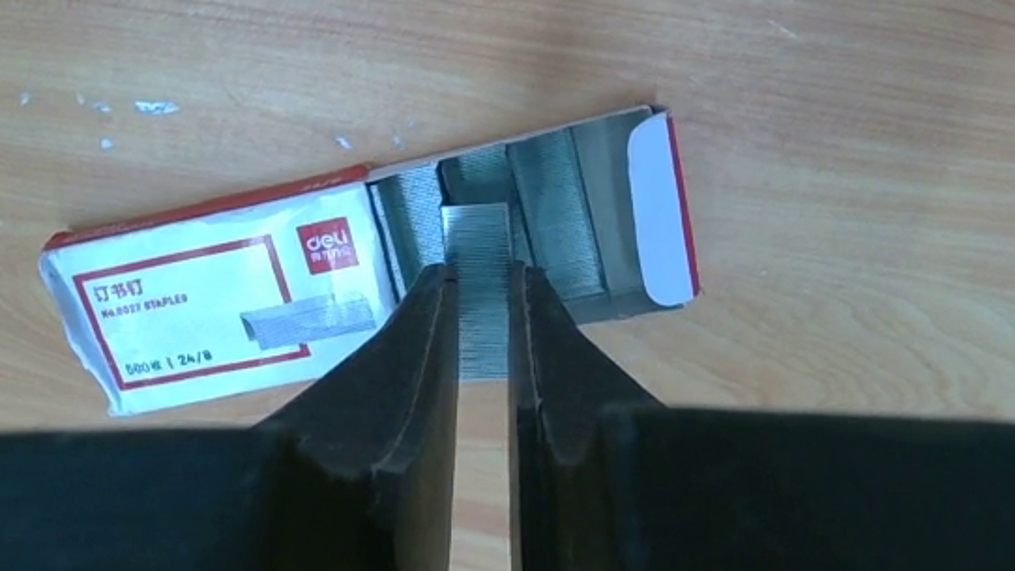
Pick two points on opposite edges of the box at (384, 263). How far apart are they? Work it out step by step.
Actual size ≈ 12.7 cm
Edge pixels: (65, 331), (684, 201)
Size in the image = √((684 - 65)² + (331 - 201)²) = 633 px
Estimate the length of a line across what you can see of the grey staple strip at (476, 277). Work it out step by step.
Actual size ≈ 3.4 cm
Edge pixels: (474, 207), (481, 379)
Size in the image = √((481 - 474)² + (379 - 207)²) = 172 px
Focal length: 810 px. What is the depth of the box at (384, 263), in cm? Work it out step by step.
Depth = focal length · actual size / size in the image = 810 · 12.7 / 633 = 16.3 cm
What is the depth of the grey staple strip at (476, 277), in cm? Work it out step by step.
Depth = focal length · actual size / size in the image = 810 · 3.4 / 172 = 16.0 cm
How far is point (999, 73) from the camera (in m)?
0.150
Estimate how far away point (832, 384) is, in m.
0.171
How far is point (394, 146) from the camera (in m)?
0.160
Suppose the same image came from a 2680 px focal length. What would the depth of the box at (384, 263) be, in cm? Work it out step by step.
Depth = focal length · actual size / size in the image = 2680 · 12.7 / 633 = 53.8 cm
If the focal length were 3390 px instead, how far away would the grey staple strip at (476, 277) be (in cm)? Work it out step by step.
Depth = focal length · actual size / size in the image = 3390 · 3.4 / 172 = 67.0 cm
